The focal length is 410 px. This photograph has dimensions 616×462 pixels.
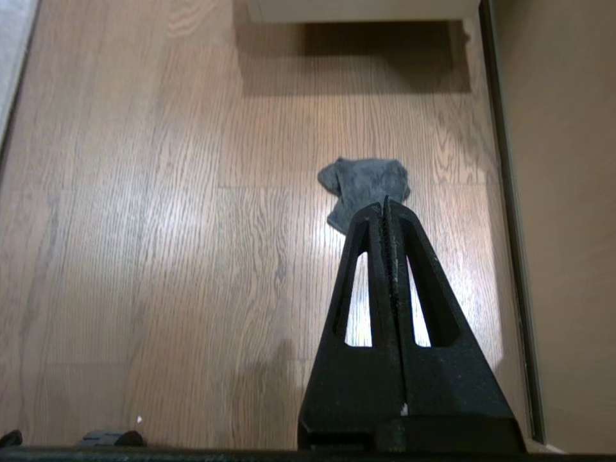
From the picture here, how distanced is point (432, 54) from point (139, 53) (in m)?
0.57

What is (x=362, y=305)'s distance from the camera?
2.079 ft

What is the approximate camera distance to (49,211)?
0.75 meters

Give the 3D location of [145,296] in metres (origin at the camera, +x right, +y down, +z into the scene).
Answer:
(-0.264, 0.106, 0.694)

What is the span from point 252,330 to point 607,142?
1.783 ft

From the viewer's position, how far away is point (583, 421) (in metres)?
0.45

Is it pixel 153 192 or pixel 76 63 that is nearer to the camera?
pixel 153 192

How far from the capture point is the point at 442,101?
746 mm

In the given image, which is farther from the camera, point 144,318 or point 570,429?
point 144,318

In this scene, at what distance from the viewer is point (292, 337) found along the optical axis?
655mm

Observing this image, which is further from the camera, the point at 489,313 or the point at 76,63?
the point at 76,63

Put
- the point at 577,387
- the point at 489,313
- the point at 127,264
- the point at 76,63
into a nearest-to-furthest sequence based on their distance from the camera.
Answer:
the point at 577,387
the point at 489,313
the point at 127,264
the point at 76,63

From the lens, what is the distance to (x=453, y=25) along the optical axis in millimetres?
793

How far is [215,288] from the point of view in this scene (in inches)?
27.01

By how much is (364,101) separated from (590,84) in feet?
1.32

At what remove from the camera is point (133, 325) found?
26.88 inches

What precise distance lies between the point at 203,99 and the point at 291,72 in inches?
6.85

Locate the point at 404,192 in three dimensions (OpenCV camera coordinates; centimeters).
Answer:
(15.7, -6.4, 66.1)

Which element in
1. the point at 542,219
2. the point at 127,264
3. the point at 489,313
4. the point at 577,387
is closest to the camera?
the point at 577,387

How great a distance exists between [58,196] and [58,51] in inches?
12.09

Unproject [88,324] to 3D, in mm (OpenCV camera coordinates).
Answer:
(-352, 150, 690)

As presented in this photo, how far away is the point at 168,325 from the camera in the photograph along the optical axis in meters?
0.68
